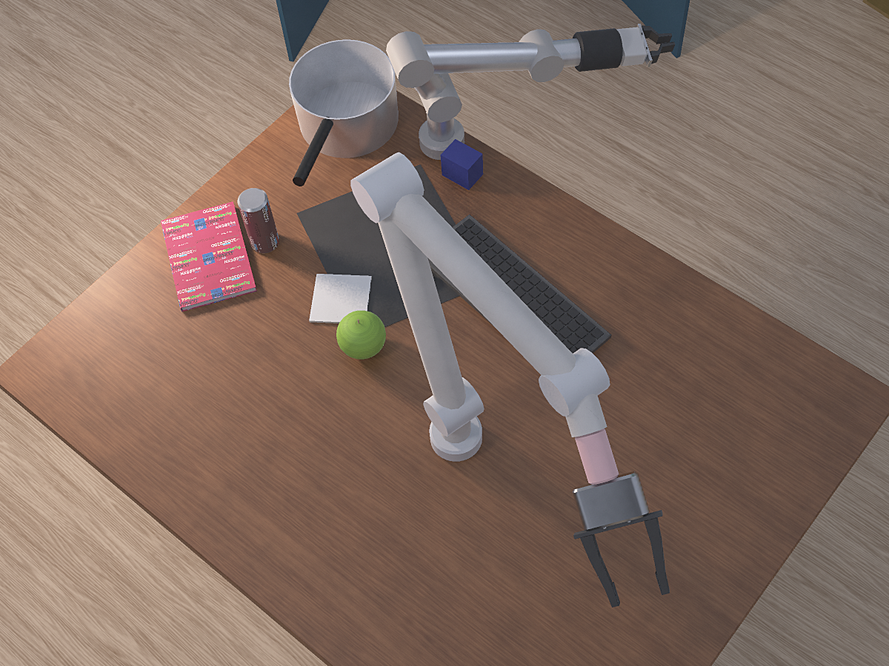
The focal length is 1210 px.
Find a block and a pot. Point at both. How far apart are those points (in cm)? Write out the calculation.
Block: pixel (461, 164), depth ≈ 221.8 cm
Pot: pixel (343, 93), depth ≈ 239.5 cm
Gap across the image ≈ 28.5 cm
Depth gap = 239.5 − 221.8 = 17.7 cm
Total distance = √(gap across the image² + depth gap²) = √(28.5² + 17.7²) = 33.5 cm
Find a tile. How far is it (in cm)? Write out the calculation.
Location: (338, 297)
Opposite edges: (313, 297), (368, 300)
Apparent span = √((368 − 313)² + (300 − 297)²) = 55 px
True span ≈ 9.9 cm
Depth = focal length × true span ÷ apparent span = 1210 × 9.9 ÷ 55 = 217.8 cm
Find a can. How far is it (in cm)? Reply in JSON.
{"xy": [258, 220], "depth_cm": 211.9}
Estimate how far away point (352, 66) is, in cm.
237.3
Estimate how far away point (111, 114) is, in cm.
354.0
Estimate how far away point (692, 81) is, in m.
3.503
